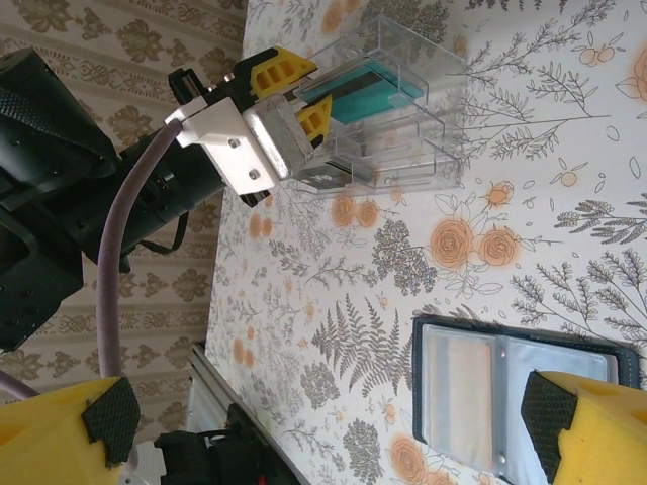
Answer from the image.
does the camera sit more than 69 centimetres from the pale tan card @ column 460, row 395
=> no
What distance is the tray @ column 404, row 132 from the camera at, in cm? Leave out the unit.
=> 36.8
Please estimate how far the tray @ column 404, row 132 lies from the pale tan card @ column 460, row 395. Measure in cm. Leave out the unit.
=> 23.1
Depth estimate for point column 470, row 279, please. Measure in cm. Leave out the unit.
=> 30.4
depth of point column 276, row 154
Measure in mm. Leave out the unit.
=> 208
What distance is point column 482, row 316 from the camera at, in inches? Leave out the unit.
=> 11.6
